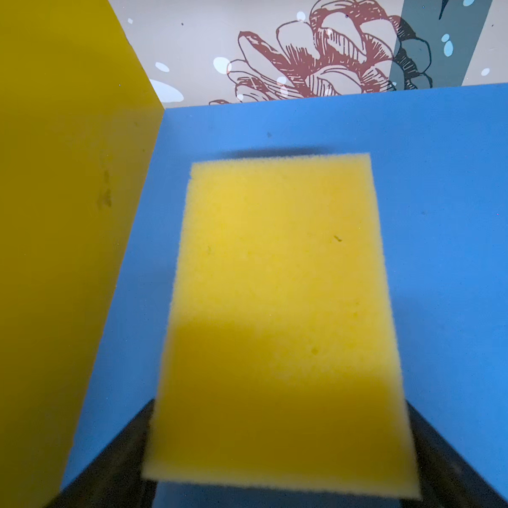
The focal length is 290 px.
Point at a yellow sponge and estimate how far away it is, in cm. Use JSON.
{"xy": [279, 409], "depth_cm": 7.5}
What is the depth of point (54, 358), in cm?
10.1
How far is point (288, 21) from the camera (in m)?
0.289
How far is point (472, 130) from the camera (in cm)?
14.2
